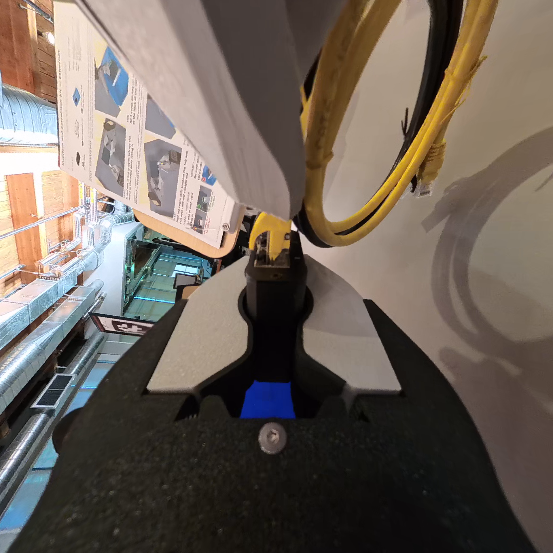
straight-line distance the surface at column 69, row 179 to the surface at column 359, row 367 (cm): 586.7
front-most of the surface at column 69, row 179, the surface at column 40, row 22: surface at column 40, row 22
the surface at column 359, row 367 range from camera (cm): 6.7
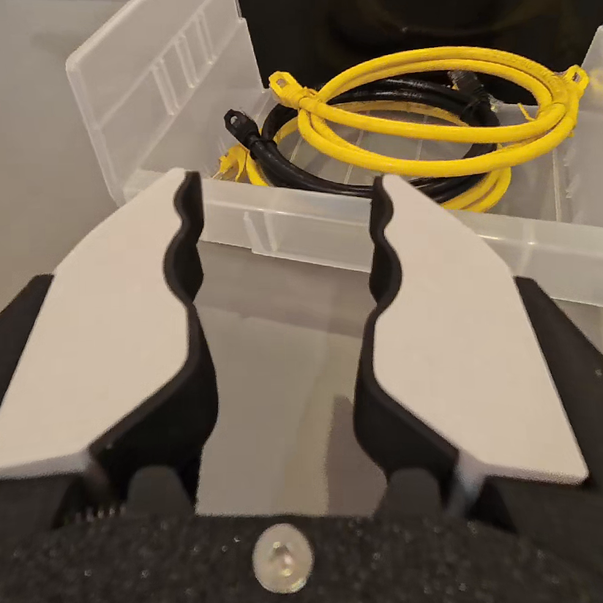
straight-line distance the surface at column 441, row 271 to the surface at column 117, row 349 (cm): 5.8
front-most of the surface at column 275, row 174, the surface at column 441, row 271: surface at column 441, row 271
the surface at column 131, row 313 range from camera (cm): 8.3
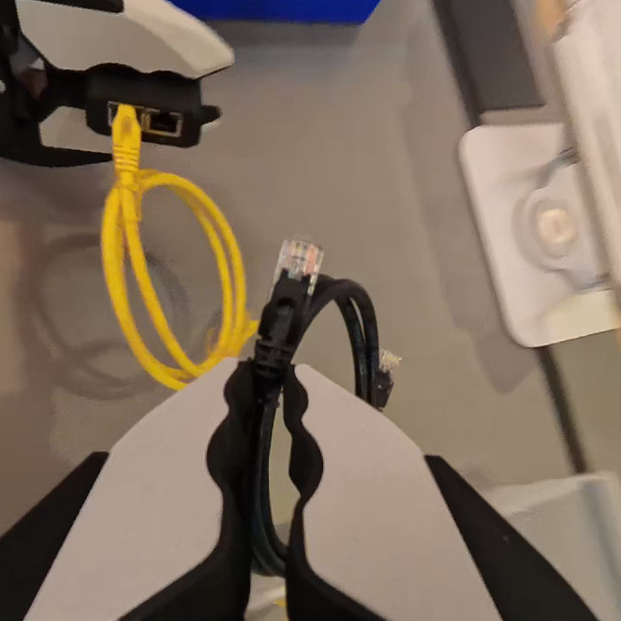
straight-line distance the surface at column 206, row 518 to the surface at column 444, row 63 (cm): 57.2
front-most of the surface at column 195, row 206, the surface at column 206, row 518: surface at column 206, row 518
the surface at column 245, row 454 range from camera (cm): 12.5
